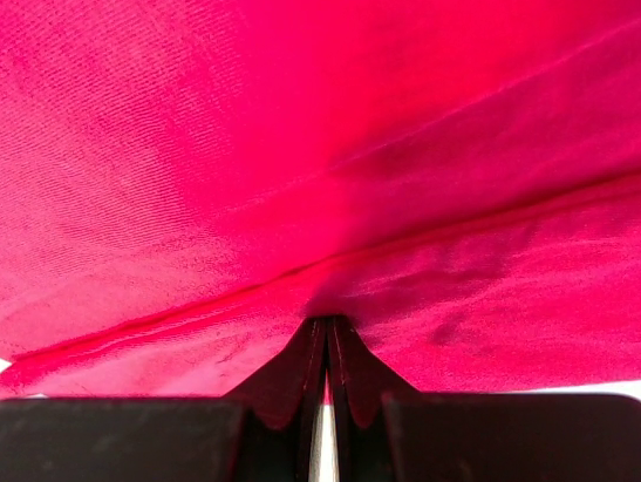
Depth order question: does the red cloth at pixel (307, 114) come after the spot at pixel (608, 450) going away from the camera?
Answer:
Yes.
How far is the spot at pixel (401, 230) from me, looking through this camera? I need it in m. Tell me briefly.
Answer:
From the lens, the spot at pixel (401, 230) is about 0.127 metres away.
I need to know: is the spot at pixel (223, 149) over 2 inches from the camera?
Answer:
Yes.
